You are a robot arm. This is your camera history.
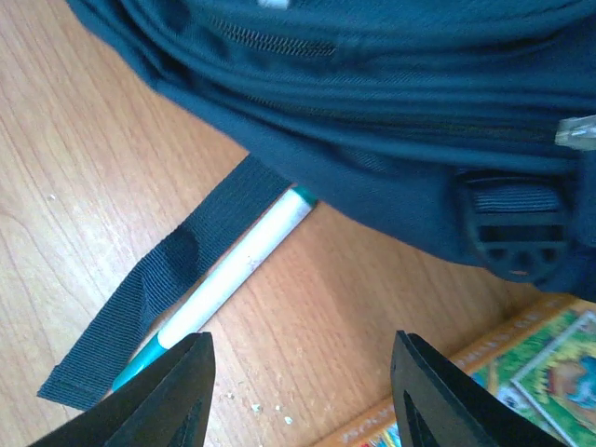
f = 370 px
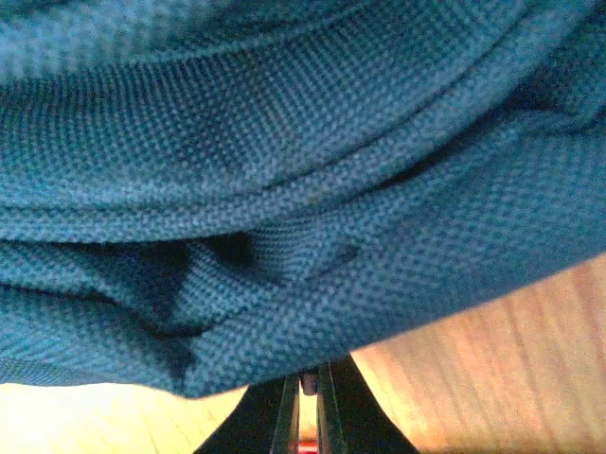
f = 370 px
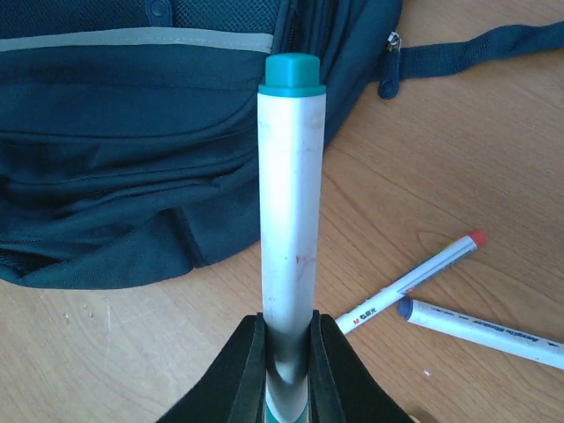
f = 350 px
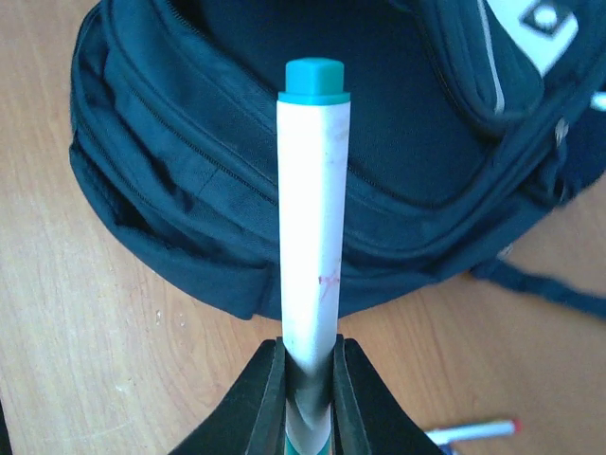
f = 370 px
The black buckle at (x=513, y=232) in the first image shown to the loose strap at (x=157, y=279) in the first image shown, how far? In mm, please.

Around 140 millimeters

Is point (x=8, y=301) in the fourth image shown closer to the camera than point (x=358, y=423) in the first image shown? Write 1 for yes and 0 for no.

0

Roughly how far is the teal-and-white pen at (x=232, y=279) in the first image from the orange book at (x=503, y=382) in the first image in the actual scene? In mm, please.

Around 112 millimeters

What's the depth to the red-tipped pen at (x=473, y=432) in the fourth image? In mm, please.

Around 270 millimeters

